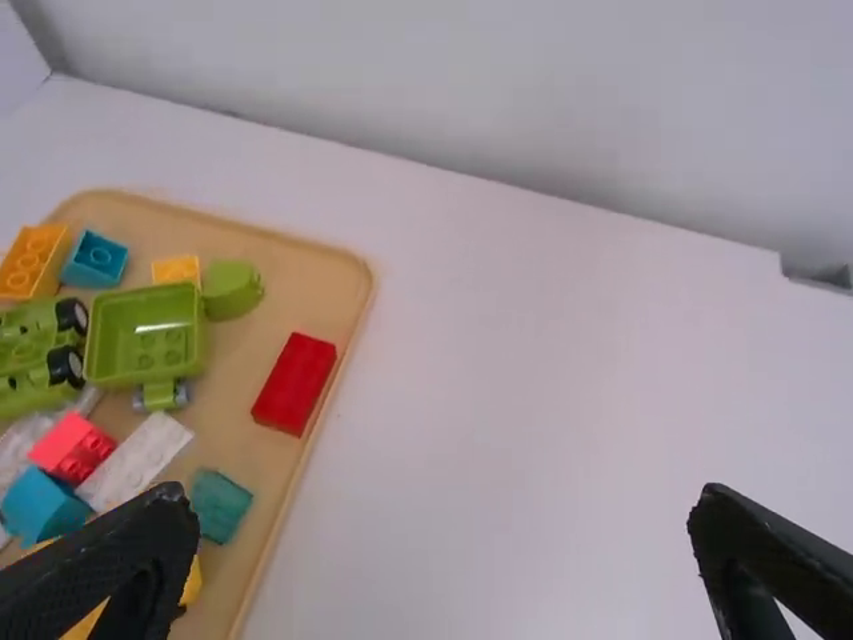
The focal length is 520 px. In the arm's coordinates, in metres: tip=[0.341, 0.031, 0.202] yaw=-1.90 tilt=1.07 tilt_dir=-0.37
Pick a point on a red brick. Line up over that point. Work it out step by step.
Red brick: at (295, 384)
Where the gripper would land: (407, 631)
Offset right in the picture ≈ -0.078 m
Offset up in the picture ≈ 0.137 m
Picture right, in the arm's axes = (cos(yaw), sin(yaw)) = (cos(-1.90), sin(-1.90)) = (-0.323, -0.946)
Picture up, in the arm's axes = (-sin(yaw), cos(yaw)) = (0.946, -0.323)
Move = offset right × picture right + offset up × picture up = -0.078 × (-0.323, -0.946) + 0.137 × (0.946, -0.323) = (0.155, 0.030) m
Goal = tip + move = (0.341, 0.031) + (0.155, 0.030) = (0.496, 0.061) m
Length of the move = √(0.155² + 0.030²) = 0.158 m
Lined up before the move (within 0.02 m)? 0.158 ≥ 0.02, so no
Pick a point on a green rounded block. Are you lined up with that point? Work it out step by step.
Green rounded block: at (233, 287)
Where the gripper would land: (407, 631)
Offset right in the picture ≈ -0.127 m
Offset up in the picture ≈ 0.203 m
Picture right, in the arm's axes = (cos(yaw), sin(yaw)) = (cos(-1.90), sin(-1.90)) = (-0.323, -0.946)
Picture up, in the arm's axes = (-sin(yaw), cos(yaw)) = (0.946, -0.323)
Move = offset right × picture right + offset up × picture up = -0.127 × (-0.323, -0.946) + 0.203 × (0.946, -0.323) = (0.233, 0.055) m
Goal = tip + move = (0.341, 0.031) + (0.233, 0.055) = (0.574, 0.086) m
Length of the move = √(0.233² + 0.055²) = 0.239 m
Lined up (within 0.02 m)? 0.239 ≥ 0.02, so no
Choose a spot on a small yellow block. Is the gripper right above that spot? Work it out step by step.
Small yellow block: at (176, 268)
Where the gripper would land: (407, 631)
Offset right in the picture ≈ -0.175 m
Offset up in the picture ≈ 0.224 m
Picture right, in the arm's axes = (cos(yaw), sin(yaw)) = (cos(-1.90), sin(-1.90)) = (-0.323, -0.946)
Picture up, in the arm's axes = (-sin(yaw), cos(yaw)) = (0.946, -0.323)
Move = offset right × picture right + offset up × picture up = -0.175 × (-0.323, -0.946) + 0.224 × (0.946, -0.323) = (0.268, 0.093) m
Goal = tip + move = (0.341, 0.031) + (0.268, 0.093) = (0.609, 0.124) m
Length of the move = √(0.268² + 0.093²) = 0.284 m
Lined up (within 0.02 m)? 0.284 ≥ 0.02, so no
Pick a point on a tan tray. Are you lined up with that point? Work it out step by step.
Tan tray: at (287, 287)
Where the gripper would land: (407, 631)
Offset right in the picture ≈ -0.099 m
Offset up in the picture ≈ 0.228 m
Picture right, in the arm's axes = (cos(yaw), sin(yaw)) = (cos(-1.90), sin(-1.90)) = (-0.323, -0.946)
Picture up, in the arm's axes = (-sin(yaw), cos(yaw)) = (0.946, -0.323)
Move = offset right × picture right + offset up × picture up = -0.099 × (-0.323, -0.946) + 0.228 × (0.946, -0.323) = (0.248, 0.020) m
Goal = tip + move = (0.341, 0.031) + (0.248, 0.020) = (0.589, 0.051) m
Length of the move = √(0.248² + 0.020²) = 0.249 m
Lined up (within 0.02 m)? 0.249 ≥ 0.02, so no
